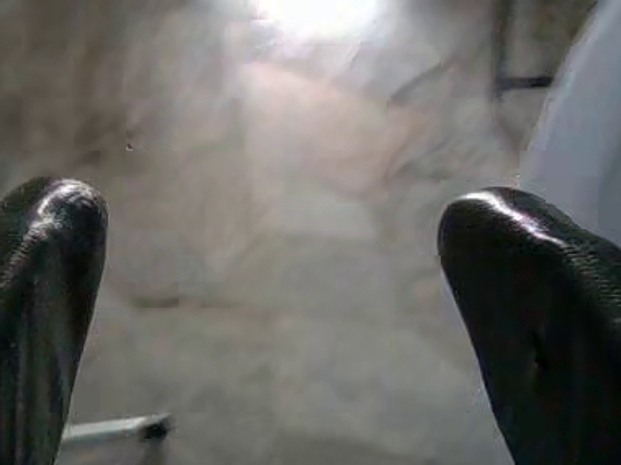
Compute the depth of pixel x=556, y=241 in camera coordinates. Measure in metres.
0.080 metres from the camera.

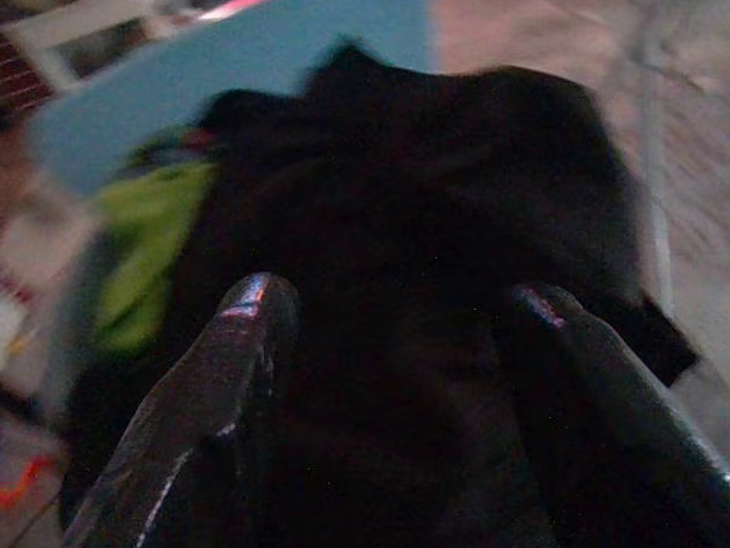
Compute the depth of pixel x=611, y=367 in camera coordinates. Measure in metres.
0.067 metres from the camera.

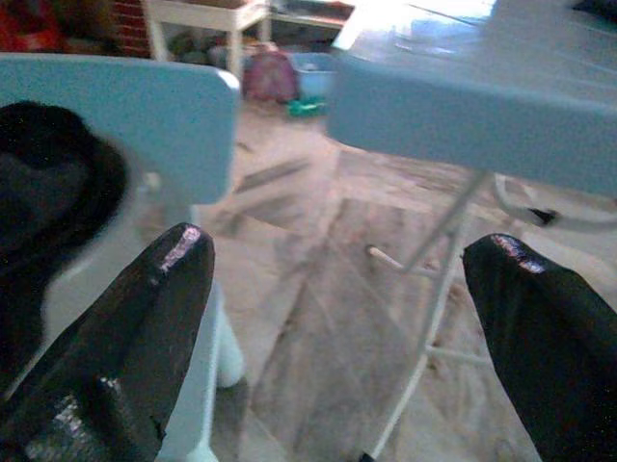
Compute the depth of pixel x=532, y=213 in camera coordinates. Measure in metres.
0.696 metres from the camera.

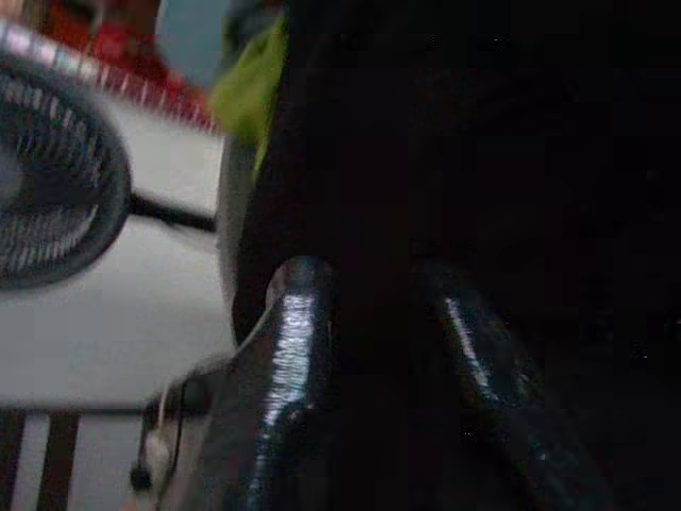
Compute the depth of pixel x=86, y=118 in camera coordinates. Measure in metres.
0.473 metres from the camera.

